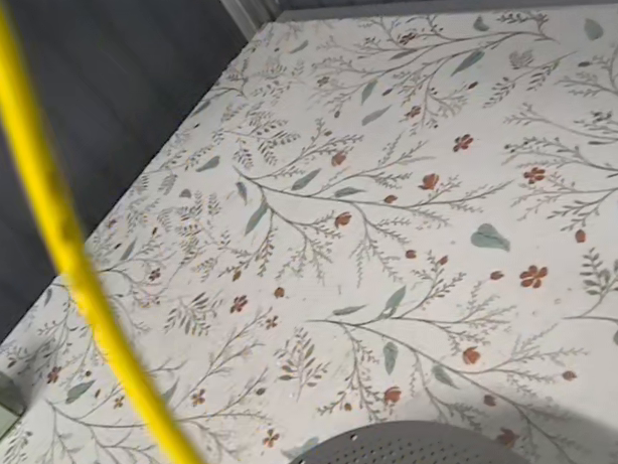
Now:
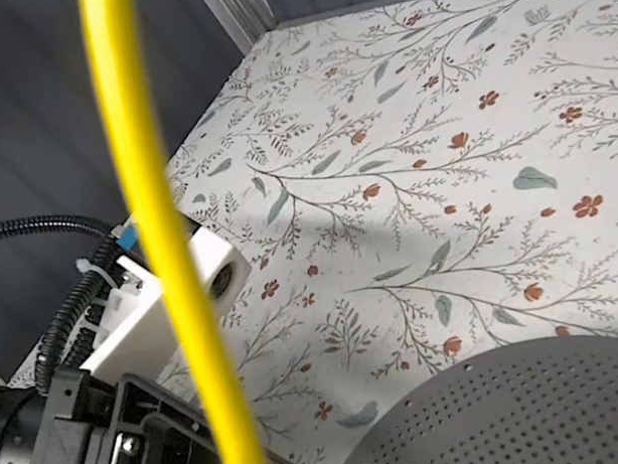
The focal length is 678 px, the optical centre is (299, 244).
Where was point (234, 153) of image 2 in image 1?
[222, 151]
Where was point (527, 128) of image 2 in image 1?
[493, 181]
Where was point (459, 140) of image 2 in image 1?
[429, 181]
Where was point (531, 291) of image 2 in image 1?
[470, 354]
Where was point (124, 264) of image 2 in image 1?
moved
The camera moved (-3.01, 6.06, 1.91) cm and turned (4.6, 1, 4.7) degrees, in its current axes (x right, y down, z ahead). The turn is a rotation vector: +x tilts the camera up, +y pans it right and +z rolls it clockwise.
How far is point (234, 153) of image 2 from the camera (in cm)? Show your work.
Same point in image 1: (222, 151)
Lens distortion: small
Without the rotation = (222, 151) rotated by (-4.6, -1, -4.7) degrees = (206, 213)
Shift in y = 213 - 153 = 60 px
Pixels from centre = 213 - 244 = -31 px
Depth = (focal length * move down - pixels from centre * move ahead) / shift = (678 * 6.06 - (-31) * 1.91) / 60 = (4108.68 - (-59.21)) / 60 = 4167.89 / 60 = 69.5 cm
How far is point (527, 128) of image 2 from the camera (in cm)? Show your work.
Same point in image 1: (493, 181)
Lens distortion: small, but non-square pixels can throw off triangulation
Estimated depth ≈ 46.4 cm
